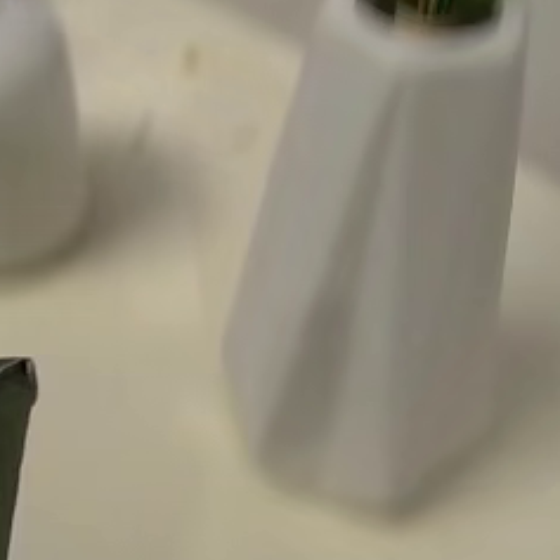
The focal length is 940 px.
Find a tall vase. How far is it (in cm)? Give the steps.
Pixel: (367, 308)
Endpoints: (256, 220), (502, 265)
Size in the image = √((502 - 256)² + (265 - 220)²) = 250 px
Actual size ≈ 6.2 cm
Depth = focal length × actual size / size in the image = 940 × 6.2 / 250 = 23.3 cm
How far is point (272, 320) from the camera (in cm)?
24.0
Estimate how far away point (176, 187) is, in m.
0.36
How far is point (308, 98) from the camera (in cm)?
20.7
